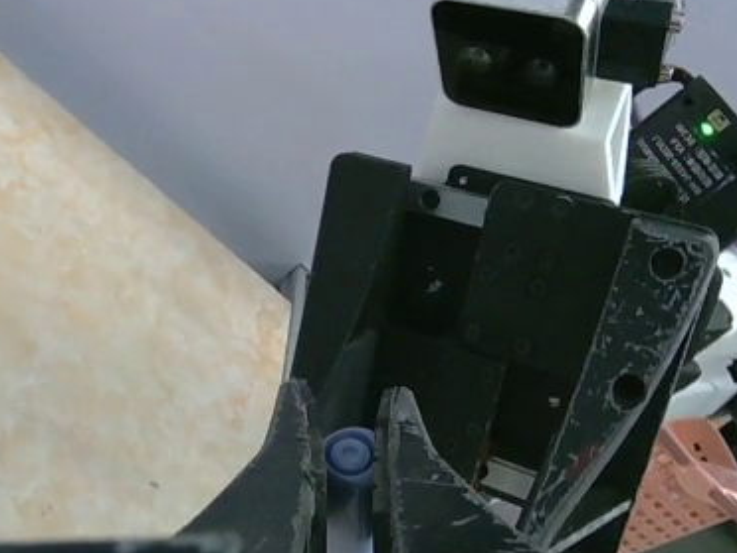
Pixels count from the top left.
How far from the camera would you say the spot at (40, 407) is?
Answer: 0.426 metres, roughly.
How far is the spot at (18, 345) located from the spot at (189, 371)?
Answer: About 0.134 metres.
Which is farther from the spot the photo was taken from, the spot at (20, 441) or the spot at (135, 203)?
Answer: The spot at (135, 203) is further away.
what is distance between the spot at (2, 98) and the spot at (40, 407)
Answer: I get 0.265 metres.
